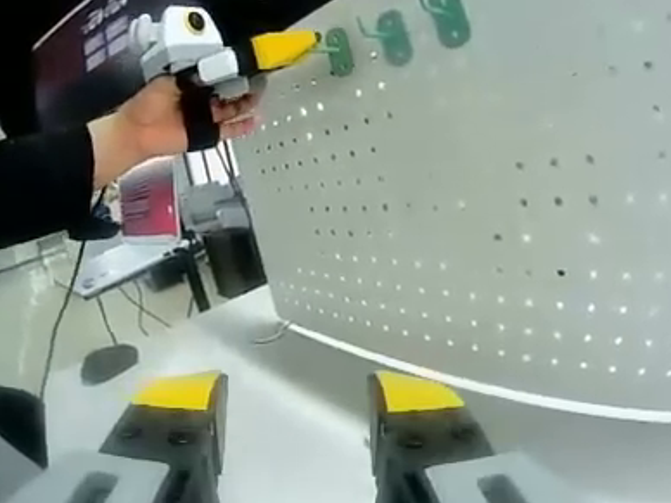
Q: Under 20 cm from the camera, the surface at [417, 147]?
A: No.
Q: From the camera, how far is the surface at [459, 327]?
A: About 30.8 cm.
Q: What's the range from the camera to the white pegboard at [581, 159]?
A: About 18.9 cm.
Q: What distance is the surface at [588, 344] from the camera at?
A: About 22.1 cm.
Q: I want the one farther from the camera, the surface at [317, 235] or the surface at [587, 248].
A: The surface at [317, 235].
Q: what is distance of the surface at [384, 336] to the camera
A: About 38.3 cm.
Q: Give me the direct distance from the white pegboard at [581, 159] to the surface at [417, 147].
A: About 13.0 cm.
